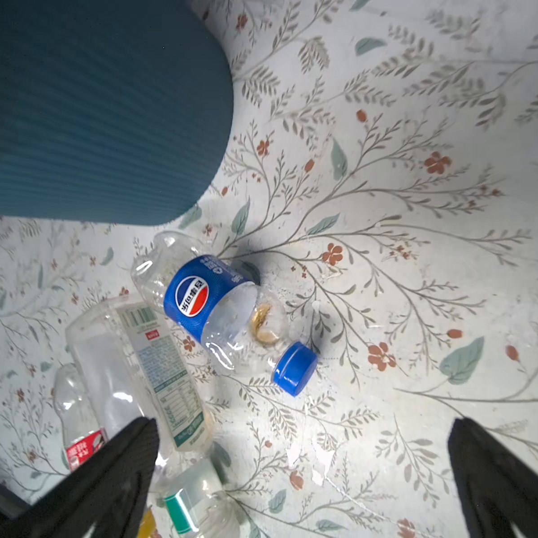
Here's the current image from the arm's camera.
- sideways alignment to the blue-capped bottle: Left by 2 inches
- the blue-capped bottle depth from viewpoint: 8 inches
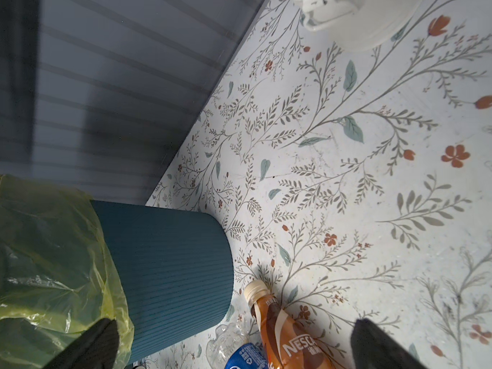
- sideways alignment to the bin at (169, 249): Left by 3 inches
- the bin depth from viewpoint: 13 inches
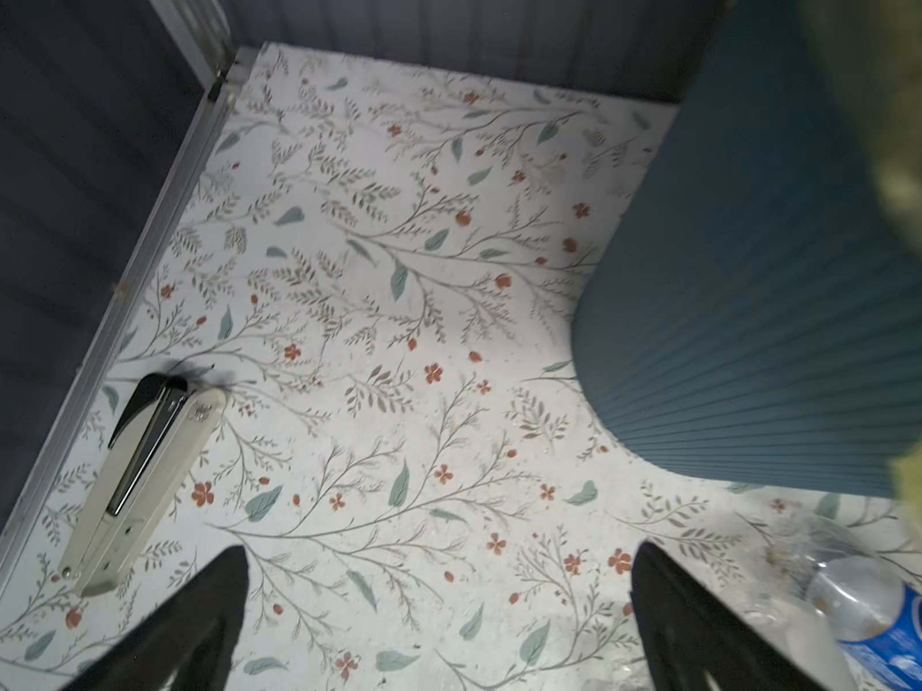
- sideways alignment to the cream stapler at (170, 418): Left by 8 inches
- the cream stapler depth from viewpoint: 12 inches
